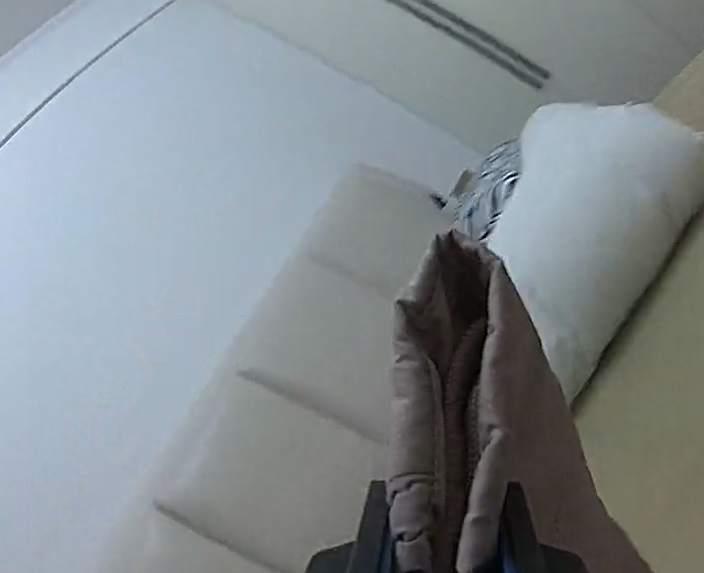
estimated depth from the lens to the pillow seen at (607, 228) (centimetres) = 86
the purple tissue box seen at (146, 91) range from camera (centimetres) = not found
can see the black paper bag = N
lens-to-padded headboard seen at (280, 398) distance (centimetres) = 165
